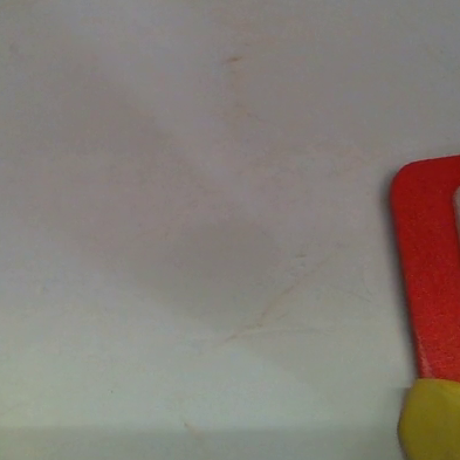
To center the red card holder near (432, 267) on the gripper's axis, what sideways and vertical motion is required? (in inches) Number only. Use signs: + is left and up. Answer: (-2.0, 1.0)
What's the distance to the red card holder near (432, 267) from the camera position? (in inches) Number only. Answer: 3.7
